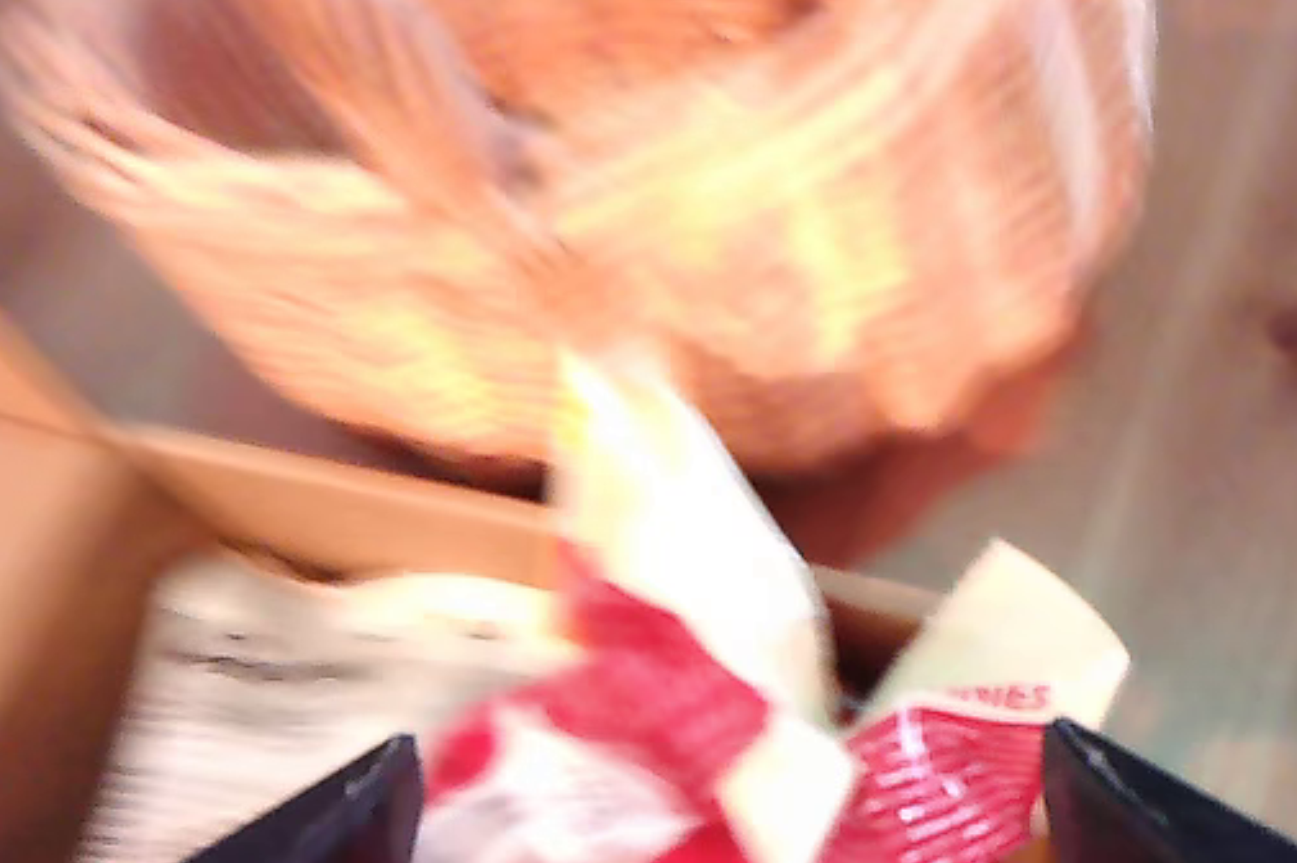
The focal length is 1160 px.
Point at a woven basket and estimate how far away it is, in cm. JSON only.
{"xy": [805, 134], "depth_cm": 17.3}
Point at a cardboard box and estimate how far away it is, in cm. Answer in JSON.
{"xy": [21, 522], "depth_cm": 23.8}
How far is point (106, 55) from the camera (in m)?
0.229
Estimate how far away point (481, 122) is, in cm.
17.0
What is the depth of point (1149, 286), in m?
0.282
